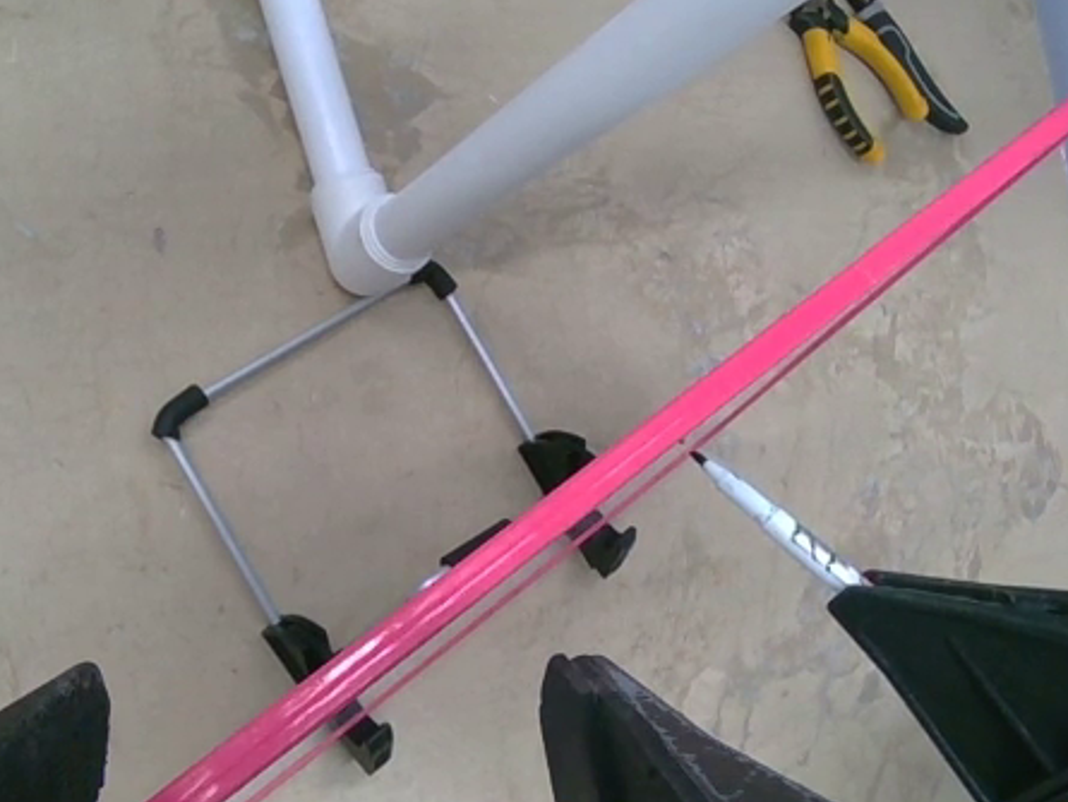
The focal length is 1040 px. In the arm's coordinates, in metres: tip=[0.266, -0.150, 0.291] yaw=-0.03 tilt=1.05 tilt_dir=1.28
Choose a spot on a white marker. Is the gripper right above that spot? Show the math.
White marker: at (819, 558)
Going straight down, the gripper lands at: (318, 669)
Error right in the picture ≈ 0.220 m
Error up in the picture ≈ 0.036 m
Picture right, in the arm's axes = (cos(yaw), sin(yaw)) = (cos(-0.03), sin(-0.03)) = (1.000, -0.030)
Picture up, in the arm's axes = (-sin(yaw), cos(yaw)) = (0.030, 1.000)
Move = error right · picture right + error up · picture up = 0.220 · (1.000, -0.030) + 0.036 · (0.030, 1.000) = (0.221, 0.029) m
Target = tip + move = (0.266, -0.150) + (0.221, 0.029) = (0.487, -0.121) m
Length of the move = √(0.221² + 0.029²) = 0.223 m
Lined up (within 0.02 m)? 0.223 ≥ 0.02, so no
